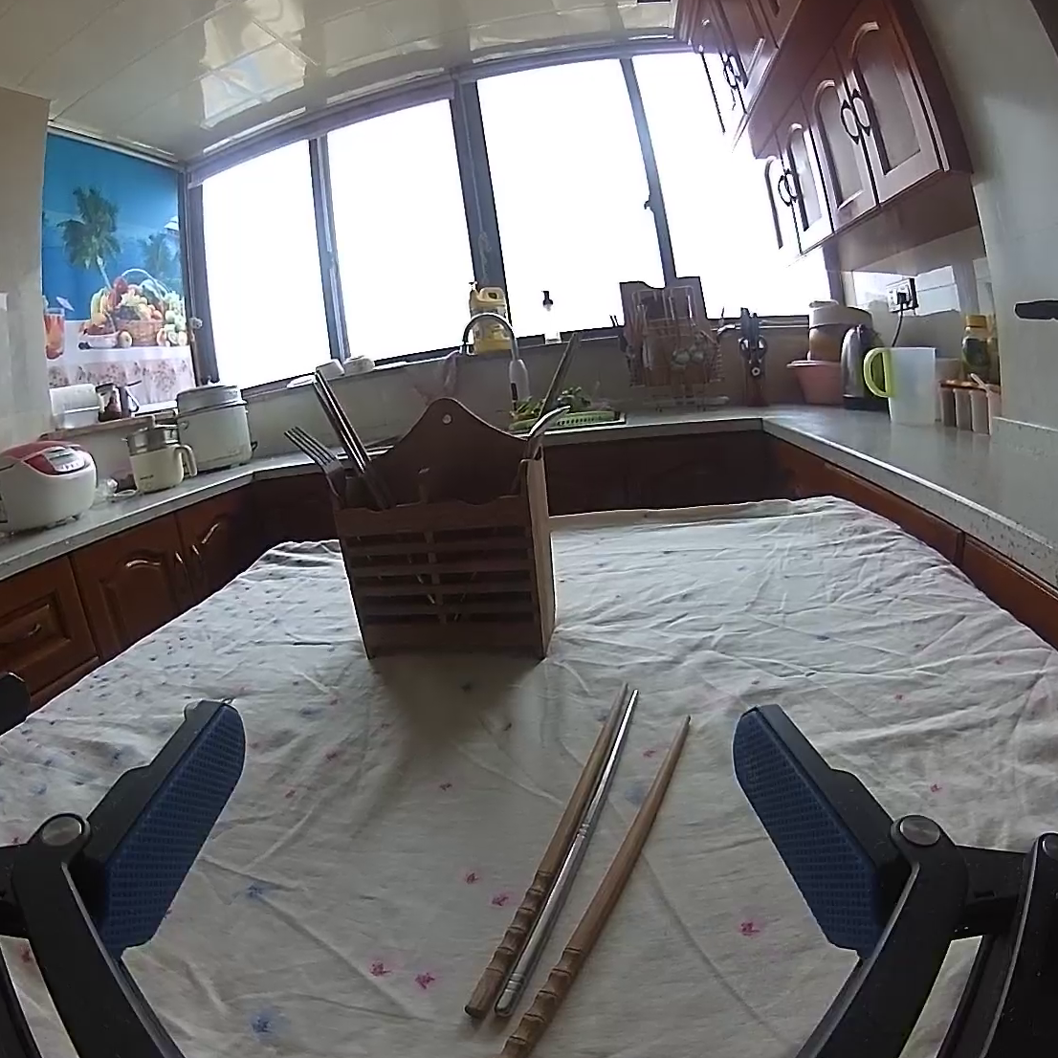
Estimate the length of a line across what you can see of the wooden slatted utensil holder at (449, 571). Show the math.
Physical span ≈ 19.5 cm
Opposite edges: (434, 401), (451, 650)
Span in pixels = √((451 - 434)² + (650 - 401)²) = 250 px
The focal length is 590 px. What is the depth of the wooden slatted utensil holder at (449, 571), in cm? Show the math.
Distance = focal length × physical span / span in pixels = 590 × 19.5 / 250 = 46.0 cm
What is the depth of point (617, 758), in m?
0.287
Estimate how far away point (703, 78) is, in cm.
162.6
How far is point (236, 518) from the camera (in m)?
1.614
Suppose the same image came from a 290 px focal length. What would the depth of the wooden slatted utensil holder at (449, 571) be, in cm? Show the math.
Distance = focal length × physical span / span in pixels = 290 × 19.5 / 250 = 22.6 cm
